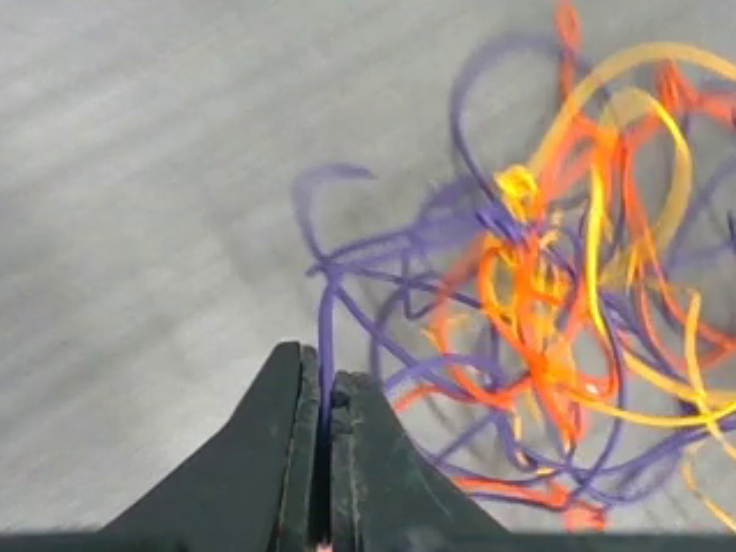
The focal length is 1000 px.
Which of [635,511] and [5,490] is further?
[635,511]

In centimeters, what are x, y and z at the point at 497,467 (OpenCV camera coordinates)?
(3.8, 5.6, 29.4)

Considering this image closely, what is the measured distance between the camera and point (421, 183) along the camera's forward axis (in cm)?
29.1

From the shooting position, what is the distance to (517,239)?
29.9 cm

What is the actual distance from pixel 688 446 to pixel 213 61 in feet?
0.613

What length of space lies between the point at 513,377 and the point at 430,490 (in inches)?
8.14

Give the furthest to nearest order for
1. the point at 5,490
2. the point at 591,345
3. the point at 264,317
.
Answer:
the point at 591,345 > the point at 264,317 > the point at 5,490

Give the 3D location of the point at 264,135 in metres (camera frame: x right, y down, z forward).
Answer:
(-0.029, -0.039, 0.277)

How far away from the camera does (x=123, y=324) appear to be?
26.2cm

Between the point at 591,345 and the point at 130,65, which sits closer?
the point at 130,65

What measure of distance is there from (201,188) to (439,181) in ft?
0.229

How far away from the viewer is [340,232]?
0.282 meters

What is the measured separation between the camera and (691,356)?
317mm

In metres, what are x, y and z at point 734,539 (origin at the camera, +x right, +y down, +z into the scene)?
(0.013, 0.009, 0.035)

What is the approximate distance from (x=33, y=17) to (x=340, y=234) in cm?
10.1

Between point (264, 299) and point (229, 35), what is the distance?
7.4 cm

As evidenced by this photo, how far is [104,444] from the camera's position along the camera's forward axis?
258 mm

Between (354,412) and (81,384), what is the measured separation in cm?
15.9

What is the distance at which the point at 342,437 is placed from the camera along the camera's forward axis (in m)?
0.108

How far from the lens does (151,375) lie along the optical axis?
0.863ft

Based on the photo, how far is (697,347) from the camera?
31.8cm

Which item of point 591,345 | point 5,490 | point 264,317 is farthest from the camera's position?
point 591,345

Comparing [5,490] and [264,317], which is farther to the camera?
[264,317]
